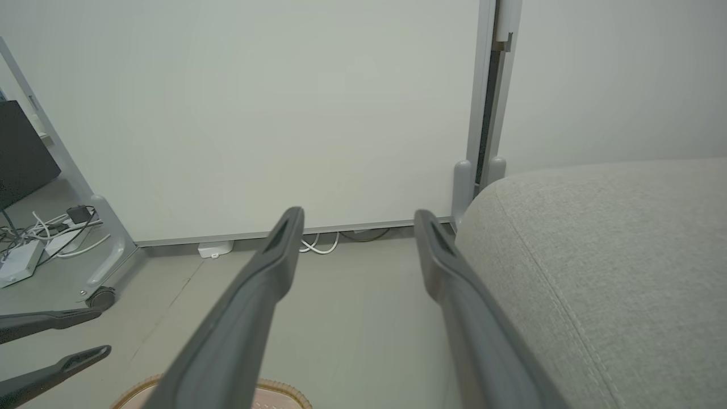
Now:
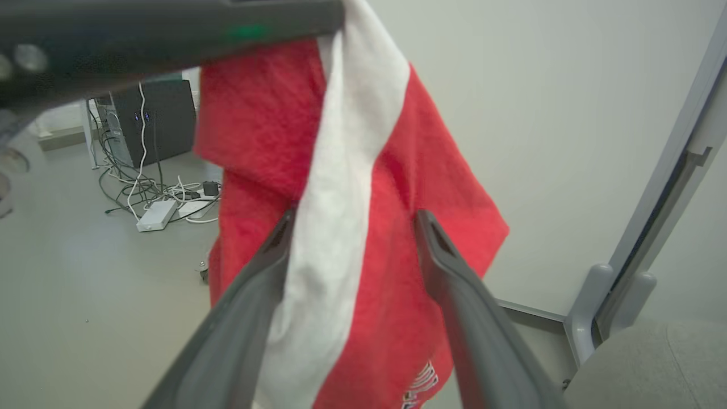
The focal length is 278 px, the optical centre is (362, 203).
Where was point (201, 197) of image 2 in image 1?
[70, 228]
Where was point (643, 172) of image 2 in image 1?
[467, 68]
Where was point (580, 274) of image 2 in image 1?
[449, 175]
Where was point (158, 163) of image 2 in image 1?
[5, 210]
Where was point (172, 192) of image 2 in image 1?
[33, 232]
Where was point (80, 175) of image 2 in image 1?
out of view
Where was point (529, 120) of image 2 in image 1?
[360, 43]
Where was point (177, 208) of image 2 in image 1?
[44, 247]
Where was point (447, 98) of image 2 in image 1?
[279, 37]
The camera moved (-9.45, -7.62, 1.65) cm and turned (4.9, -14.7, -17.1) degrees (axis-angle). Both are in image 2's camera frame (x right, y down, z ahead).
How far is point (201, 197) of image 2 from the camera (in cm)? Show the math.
In image 1: (70, 228)
Lens distortion: too large to triangulate
Depth ≈ 125.0 cm
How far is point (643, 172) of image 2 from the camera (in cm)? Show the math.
In image 1: (467, 68)
Lens distortion: too large to triangulate
Depth ≈ 47.0 cm
